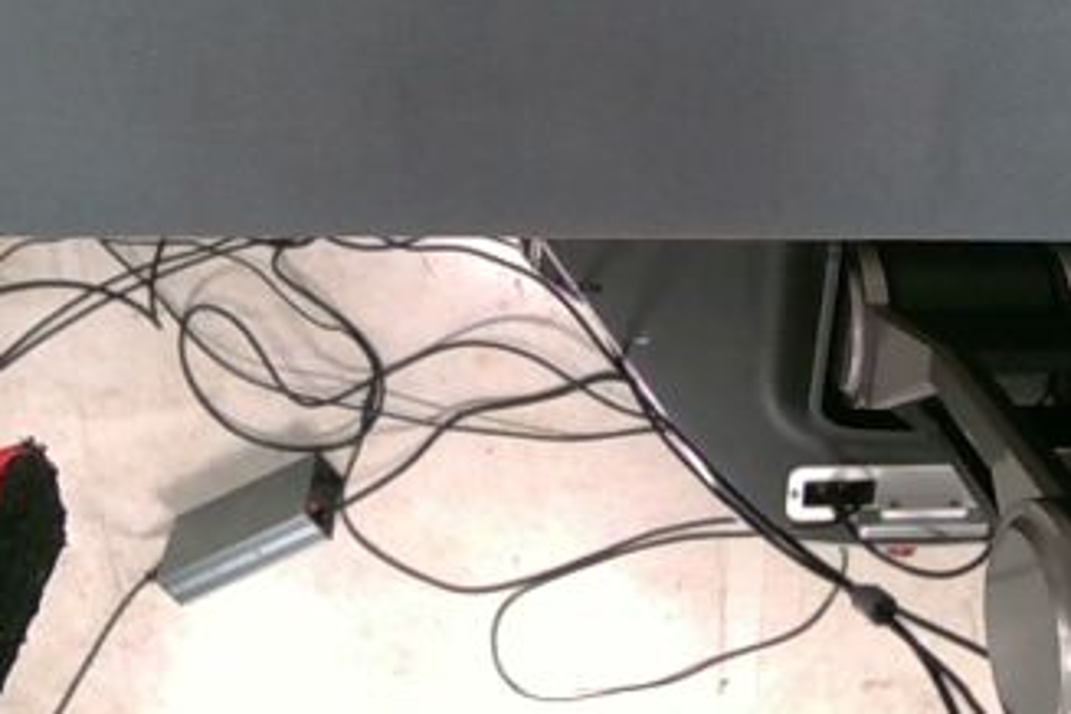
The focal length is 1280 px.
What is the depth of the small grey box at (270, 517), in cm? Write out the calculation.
True span ≈ 23.5 cm
Edge pixels: (157, 570), (341, 484)
Span in pixels = √((341 − 157)² + (570 − 484)²) = 203 px
Distance from the camera = focal length × true span ÷ span in pixels = 1280 × 23.5 ÷ 203 = 148.2 cm
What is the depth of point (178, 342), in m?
1.360
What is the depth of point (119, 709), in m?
1.668
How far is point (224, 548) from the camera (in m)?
1.416
